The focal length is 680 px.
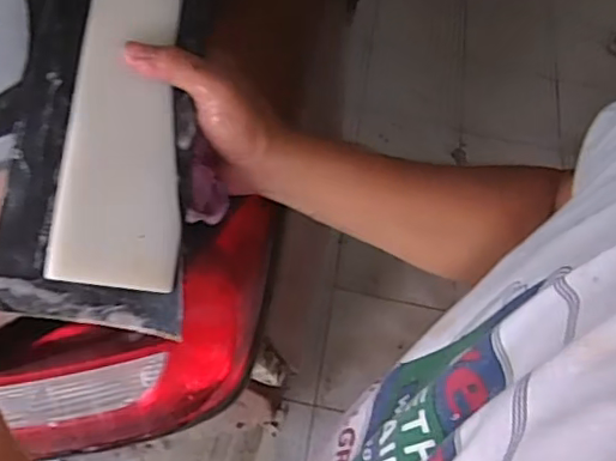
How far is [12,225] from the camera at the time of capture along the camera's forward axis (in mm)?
413

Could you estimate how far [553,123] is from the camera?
247.5 centimetres

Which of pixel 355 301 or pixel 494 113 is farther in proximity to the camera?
pixel 494 113

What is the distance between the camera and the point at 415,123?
191.5 centimetres

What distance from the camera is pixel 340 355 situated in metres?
1.532

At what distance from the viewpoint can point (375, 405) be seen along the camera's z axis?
1.402 ft

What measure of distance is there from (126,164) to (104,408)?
25.7 centimetres

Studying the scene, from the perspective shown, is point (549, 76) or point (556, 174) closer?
point (556, 174)

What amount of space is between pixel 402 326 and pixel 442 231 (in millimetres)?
1137

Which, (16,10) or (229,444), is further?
(229,444)

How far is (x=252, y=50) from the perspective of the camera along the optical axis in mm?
896

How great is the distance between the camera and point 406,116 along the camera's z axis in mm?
1901

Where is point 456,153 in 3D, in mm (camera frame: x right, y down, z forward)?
(430, -224, 1985)

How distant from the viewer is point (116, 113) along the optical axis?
42.9 centimetres

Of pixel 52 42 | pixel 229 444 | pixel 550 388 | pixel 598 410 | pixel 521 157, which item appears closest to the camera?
pixel 598 410

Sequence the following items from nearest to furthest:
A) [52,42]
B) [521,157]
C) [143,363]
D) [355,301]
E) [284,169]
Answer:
1. [52,42]
2. [284,169]
3. [143,363]
4. [355,301]
5. [521,157]

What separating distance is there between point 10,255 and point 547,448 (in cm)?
32.5

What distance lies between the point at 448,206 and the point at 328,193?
85 mm

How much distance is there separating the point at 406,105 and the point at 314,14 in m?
1.057

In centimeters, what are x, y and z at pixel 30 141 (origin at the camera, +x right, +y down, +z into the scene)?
(-17.0, -5.4, 40.9)

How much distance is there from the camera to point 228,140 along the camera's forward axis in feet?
1.464

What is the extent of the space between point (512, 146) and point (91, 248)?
7.212 feet

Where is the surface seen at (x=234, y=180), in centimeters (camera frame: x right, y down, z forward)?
(-5.3, -3.6, 48.6)
